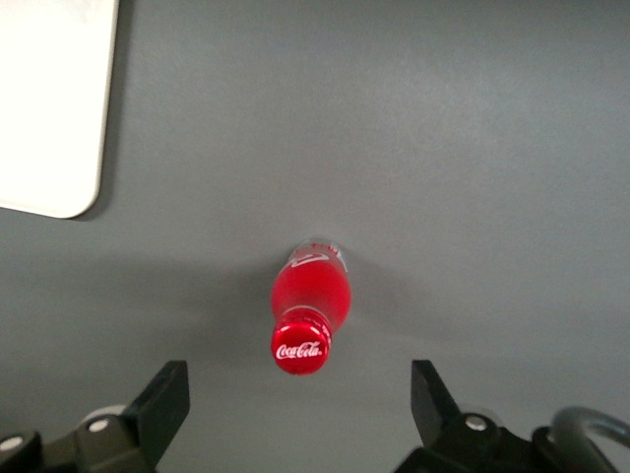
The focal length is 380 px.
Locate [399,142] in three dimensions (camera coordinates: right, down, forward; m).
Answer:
(0.070, -0.083, 0.331)

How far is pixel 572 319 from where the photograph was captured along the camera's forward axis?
0.346 m

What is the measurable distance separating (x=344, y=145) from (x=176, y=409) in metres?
0.255

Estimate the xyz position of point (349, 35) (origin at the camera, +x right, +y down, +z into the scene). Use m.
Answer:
(0.026, -0.173, 0.324)

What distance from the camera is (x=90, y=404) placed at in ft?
1.202

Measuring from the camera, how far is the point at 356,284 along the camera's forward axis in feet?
1.134

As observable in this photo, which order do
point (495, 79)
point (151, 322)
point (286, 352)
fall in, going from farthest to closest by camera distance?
point (151, 322) > point (495, 79) > point (286, 352)

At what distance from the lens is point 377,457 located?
36.7 cm

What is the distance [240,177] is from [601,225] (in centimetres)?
32.4

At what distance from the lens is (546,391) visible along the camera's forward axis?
0.355 meters

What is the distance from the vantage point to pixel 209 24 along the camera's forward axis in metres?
0.326

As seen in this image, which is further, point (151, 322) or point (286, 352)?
point (151, 322)

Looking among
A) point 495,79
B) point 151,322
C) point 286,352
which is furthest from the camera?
point 151,322

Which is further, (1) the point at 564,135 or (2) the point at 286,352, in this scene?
(1) the point at 564,135

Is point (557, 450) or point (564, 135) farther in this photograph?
point (564, 135)

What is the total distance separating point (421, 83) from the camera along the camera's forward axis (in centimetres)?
32.6

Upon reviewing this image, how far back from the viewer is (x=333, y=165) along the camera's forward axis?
0.334m

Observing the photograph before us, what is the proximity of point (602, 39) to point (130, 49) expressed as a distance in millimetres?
404

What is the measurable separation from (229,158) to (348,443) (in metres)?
0.293

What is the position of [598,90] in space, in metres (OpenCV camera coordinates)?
(0.239, -0.126, 0.322)

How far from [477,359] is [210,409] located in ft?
0.852

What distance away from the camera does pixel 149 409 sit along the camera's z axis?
0.110 metres

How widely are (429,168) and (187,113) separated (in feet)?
0.715
